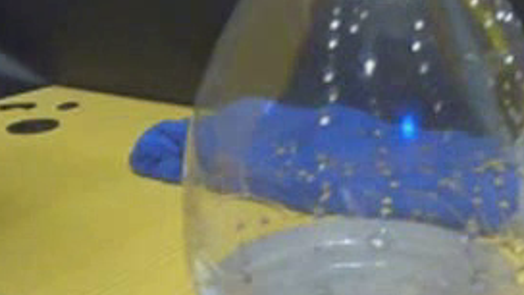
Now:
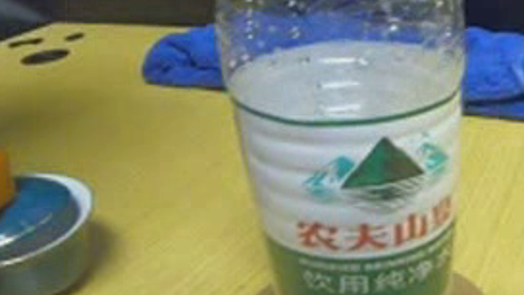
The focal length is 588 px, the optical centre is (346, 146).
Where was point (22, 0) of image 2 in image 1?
[20, 59]
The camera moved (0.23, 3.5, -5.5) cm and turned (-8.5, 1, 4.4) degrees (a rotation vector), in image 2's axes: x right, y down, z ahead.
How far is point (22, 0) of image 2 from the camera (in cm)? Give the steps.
In image 1: (20, 59)
Lens distortion: too large to triangulate
Depth: about 63.2 cm
